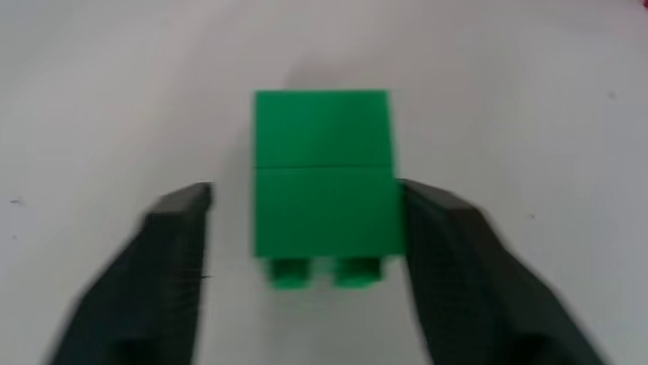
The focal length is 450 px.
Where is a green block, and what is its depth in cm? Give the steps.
Location: (327, 193)
Endpoints: (328, 91), (328, 257)
Size in the image = 257 − 91 = 166 px
Real size ≈ 3.6 cm
Depth = focal length × real size ÷ size in the image = 450 × 3.6 ÷ 166 = 9.8 cm
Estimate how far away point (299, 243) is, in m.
0.091
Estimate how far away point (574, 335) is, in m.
0.064
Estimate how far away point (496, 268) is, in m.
0.067
